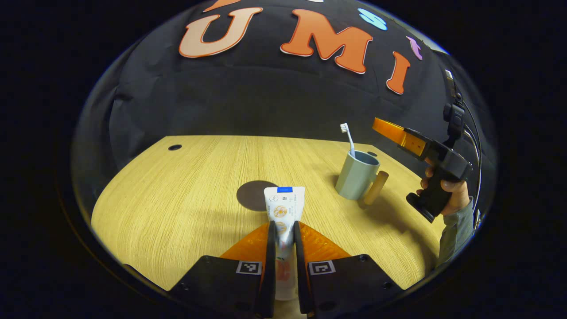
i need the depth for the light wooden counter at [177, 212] about 19.7 cm
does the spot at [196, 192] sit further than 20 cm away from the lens yes
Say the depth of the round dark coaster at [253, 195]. about 28.5 cm
